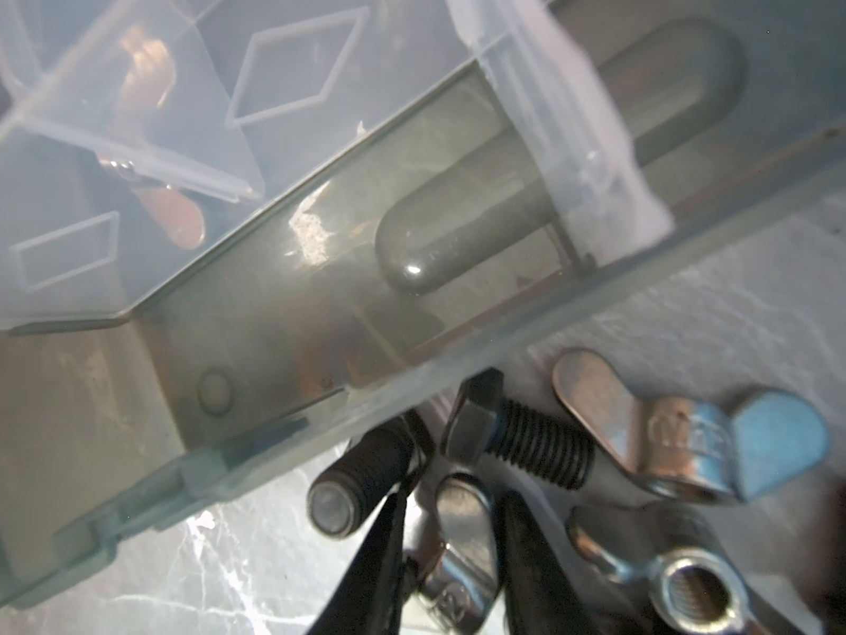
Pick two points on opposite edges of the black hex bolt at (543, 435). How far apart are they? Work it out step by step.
Real size ≈ 3.5 cm
Edges: (452, 409), (594, 451)
Size in pixels = √((594 − 452)² + (451 − 409)²) = 148 px
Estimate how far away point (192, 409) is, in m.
0.122
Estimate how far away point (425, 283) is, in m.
0.100
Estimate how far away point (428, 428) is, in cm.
10.2
